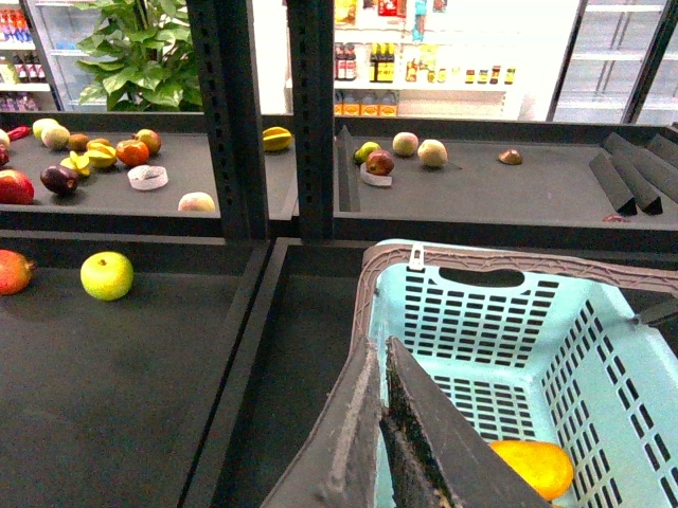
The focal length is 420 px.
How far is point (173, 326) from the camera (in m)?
0.695
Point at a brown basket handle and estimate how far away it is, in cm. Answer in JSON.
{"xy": [510, 262], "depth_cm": 33.0}
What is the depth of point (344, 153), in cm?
127.0
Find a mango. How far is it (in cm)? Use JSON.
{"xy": [534, 466], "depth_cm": 43.6}
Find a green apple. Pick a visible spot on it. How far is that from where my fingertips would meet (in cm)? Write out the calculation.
Where the fingertips would meet: pixel (375, 348), depth ≈ 10.2 cm
Green apple: pixel (107, 276), depth ≈ 71.7 cm
Ahead = object depth − fingertip depth = 71.7 − 10.2 = 61.5 cm
Right of the fingertips ≈ -40.3 cm
Down from the fingertips ≈ 0.8 cm
Total distance = √(ahead² + right² + down²) = √(61.5² + (-40.3)² + 0.8²) = 73.5 cm
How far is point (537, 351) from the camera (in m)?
0.568
